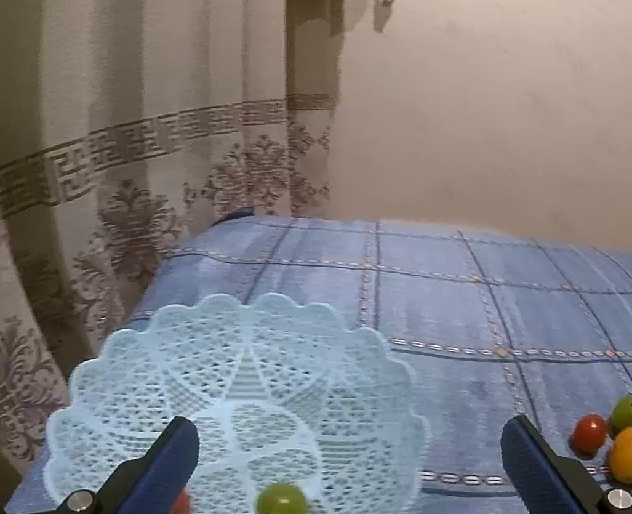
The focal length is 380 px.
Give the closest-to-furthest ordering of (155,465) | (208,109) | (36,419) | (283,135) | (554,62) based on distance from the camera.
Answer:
(155,465) → (36,419) → (208,109) → (283,135) → (554,62)

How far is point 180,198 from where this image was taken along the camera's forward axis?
47.9 centimetres

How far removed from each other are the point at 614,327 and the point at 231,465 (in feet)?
1.35

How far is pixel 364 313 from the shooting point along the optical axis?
0.35 m

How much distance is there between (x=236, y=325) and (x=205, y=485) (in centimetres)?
12.2

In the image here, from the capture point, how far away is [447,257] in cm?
46.9

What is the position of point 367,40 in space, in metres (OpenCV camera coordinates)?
(0.138, -0.667, 1.012)

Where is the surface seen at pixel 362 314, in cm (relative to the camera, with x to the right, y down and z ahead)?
(4.3, 5.4, 35.0)

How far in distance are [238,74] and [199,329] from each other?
51.6cm

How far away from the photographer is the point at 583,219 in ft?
3.44

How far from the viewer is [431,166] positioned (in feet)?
3.69

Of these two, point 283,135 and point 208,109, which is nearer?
point 208,109

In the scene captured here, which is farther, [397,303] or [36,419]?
[397,303]

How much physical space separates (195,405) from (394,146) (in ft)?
3.41

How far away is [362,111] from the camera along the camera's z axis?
110.7 centimetres

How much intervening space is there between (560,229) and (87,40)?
1320 mm

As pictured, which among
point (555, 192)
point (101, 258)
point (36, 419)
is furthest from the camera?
point (555, 192)

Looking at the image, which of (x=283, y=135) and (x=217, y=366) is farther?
(x=283, y=135)

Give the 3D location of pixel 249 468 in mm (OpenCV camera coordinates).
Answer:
(-44, 128, 205)

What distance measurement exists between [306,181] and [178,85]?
29.09 inches

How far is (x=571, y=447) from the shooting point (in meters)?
0.20

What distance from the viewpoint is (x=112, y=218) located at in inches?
16.82

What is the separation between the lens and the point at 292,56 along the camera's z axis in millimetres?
996
